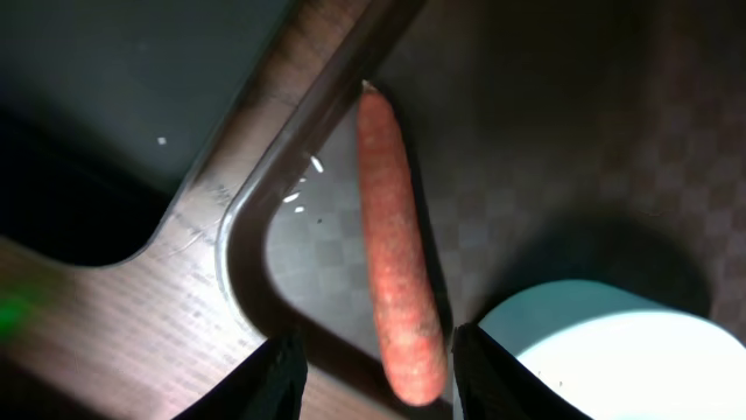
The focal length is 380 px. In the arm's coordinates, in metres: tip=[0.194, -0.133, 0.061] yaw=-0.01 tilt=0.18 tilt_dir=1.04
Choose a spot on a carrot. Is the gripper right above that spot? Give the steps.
Carrot: at (396, 244)
Spot straight below the gripper: (360, 254)
Error right in the picture ≈ 0.013 m
Error up in the picture ≈ 0.007 m
Picture right, in the arm's axes = (cos(yaw), sin(yaw)) = (cos(-0.01), sin(-0.01)) = (1.000, -0.010)
Picture up, in the arm's axes = (-sin(yaw), cos(yaw)) = (0.010, 1.000)
Move = error right × picture right + error up × picture up = 0.013 × (1.000, -0.010) + 0.007 × (0.010, 1.000) = (0.013, 0.007) m
Target = tip + move = (0.194, -0.133) + (0.013, 0.007) = (0.207, -0.126) m
Distance to move = √(0.013² + 0.007²) = 0.015 m
Lined up (within 0.02 m)? 0.015 < 0.02, so yes
